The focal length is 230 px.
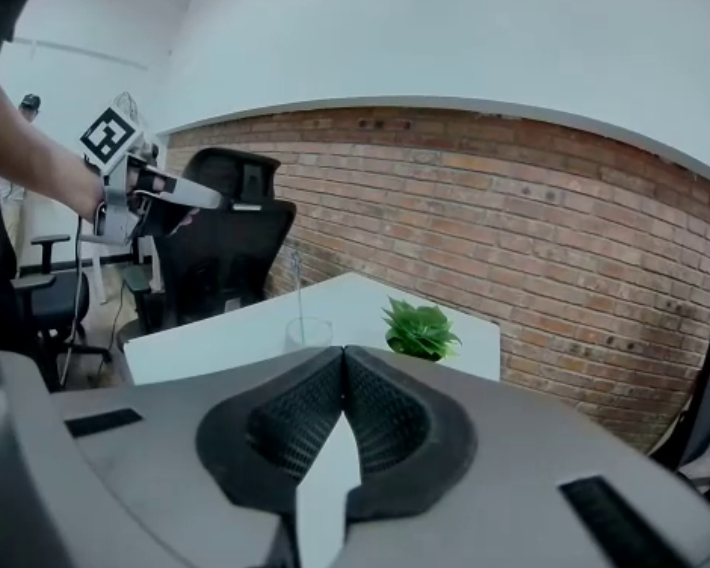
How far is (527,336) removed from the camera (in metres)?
0.71

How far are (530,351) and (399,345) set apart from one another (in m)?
0.66

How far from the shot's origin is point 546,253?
618 millimetres

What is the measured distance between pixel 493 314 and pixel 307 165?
0.99m

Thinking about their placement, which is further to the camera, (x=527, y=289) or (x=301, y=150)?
(x=301, y=150)

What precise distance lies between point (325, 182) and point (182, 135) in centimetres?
186.2

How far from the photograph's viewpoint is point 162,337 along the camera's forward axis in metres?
0.39

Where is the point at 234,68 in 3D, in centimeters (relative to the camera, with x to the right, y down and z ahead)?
(-70.8, -122.8, 86.0)

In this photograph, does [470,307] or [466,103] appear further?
[470,307]

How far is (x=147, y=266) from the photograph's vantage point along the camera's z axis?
1.95 meters

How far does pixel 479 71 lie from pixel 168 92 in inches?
104.92

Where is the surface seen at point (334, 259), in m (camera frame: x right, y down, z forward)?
(-0.090, -0.109, 1.005)

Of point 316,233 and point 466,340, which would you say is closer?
point 466,340

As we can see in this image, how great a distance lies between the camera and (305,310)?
0.63m

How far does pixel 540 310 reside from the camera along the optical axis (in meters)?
0.67

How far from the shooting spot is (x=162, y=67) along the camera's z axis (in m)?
1.22

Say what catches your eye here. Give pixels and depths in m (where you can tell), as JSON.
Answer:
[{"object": "stick", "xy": [299, 310], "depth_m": 0.626}, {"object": "brick wall", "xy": [567, 251]}]

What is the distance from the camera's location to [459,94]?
0.49 m
